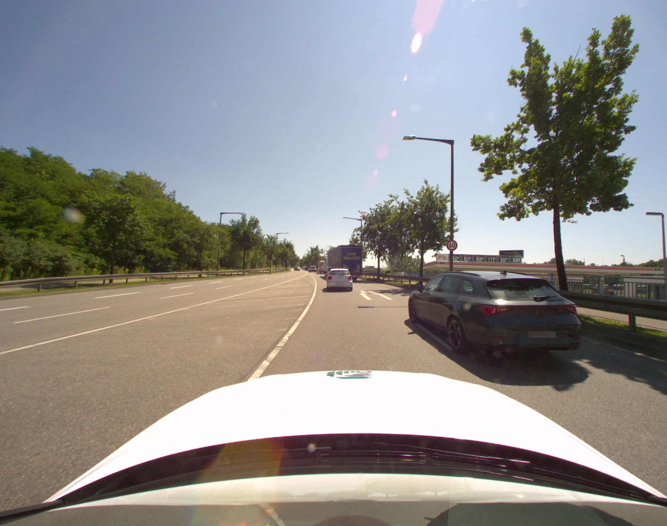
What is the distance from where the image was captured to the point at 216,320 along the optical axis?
8132 millimetres

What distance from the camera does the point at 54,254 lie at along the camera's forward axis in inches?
852

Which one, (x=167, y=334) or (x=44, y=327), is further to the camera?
(x=44, y=327)

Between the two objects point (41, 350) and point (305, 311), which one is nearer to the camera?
point (41, 350)

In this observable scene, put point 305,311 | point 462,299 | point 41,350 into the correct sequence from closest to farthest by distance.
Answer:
point 462,299
point 41,350
point 305,311

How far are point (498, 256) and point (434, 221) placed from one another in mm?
26095

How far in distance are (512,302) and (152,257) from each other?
3757 cm

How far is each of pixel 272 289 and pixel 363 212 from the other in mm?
16619

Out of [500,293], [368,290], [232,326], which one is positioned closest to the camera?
[500,293]

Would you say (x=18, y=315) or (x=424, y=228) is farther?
(x=424, y=228)

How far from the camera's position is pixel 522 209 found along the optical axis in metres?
9.48

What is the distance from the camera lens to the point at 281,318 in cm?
827

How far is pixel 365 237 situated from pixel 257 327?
86.5 feet

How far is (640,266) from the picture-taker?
3536 cm

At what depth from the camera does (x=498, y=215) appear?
971cm

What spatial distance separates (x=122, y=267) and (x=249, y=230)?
16.8 m

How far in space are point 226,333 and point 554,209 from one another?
9.62 metres

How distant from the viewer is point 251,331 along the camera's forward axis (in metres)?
6.68

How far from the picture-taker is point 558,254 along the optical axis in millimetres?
7808

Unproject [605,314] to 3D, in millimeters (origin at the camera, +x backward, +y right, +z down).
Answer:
(-8420, 8686, 1606)

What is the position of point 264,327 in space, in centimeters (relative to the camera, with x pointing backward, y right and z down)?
(-719, -176, 163)

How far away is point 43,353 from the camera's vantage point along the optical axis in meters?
5.16

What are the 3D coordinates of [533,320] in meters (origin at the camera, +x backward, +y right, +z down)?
(-3.74, 2.80, 0.80)
